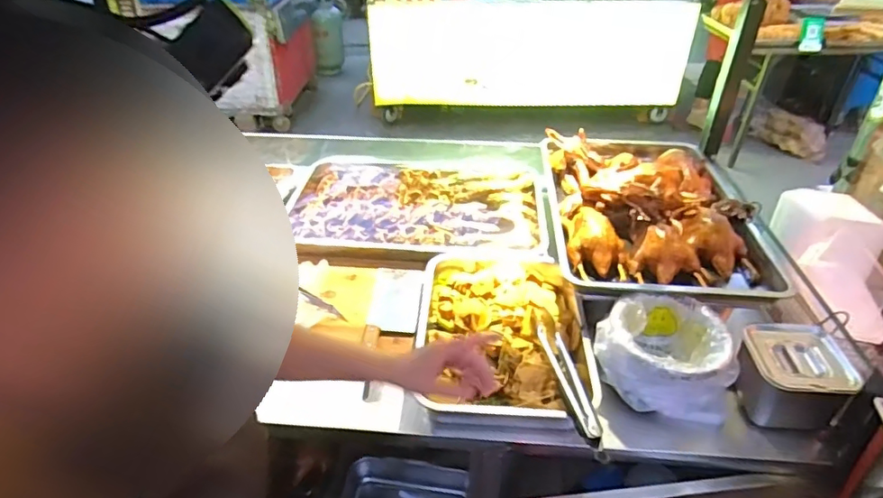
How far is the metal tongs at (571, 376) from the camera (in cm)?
85.3
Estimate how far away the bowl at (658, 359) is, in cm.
89.1
